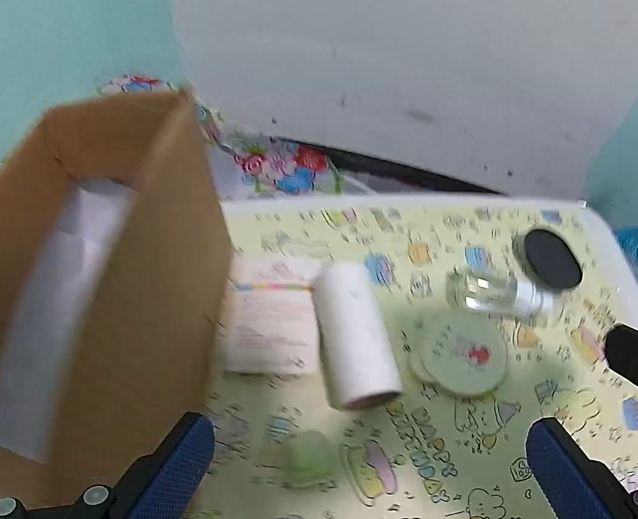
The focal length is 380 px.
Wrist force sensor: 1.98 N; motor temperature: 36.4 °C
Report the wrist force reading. The wrist force reading is 1.98 N.
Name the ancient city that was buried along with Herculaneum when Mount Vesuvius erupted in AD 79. The city was Pompeii.
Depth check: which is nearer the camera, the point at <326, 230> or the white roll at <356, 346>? The white roll at <356, 346>, I think.
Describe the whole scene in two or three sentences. An open cardboard box stands at the left of a pale yellow surface covered in cartoon drawings. On the surface are a white roll, a white packet, a clear bottle, a round pale lid-like object with a red design, a black oval object and a small green item. Two dark gripper fingers reach in from the bottom, and a pale wall and some floral fabric are behind.
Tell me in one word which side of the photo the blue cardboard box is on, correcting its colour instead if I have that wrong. Brown
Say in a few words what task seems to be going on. Possibly packing items into a box
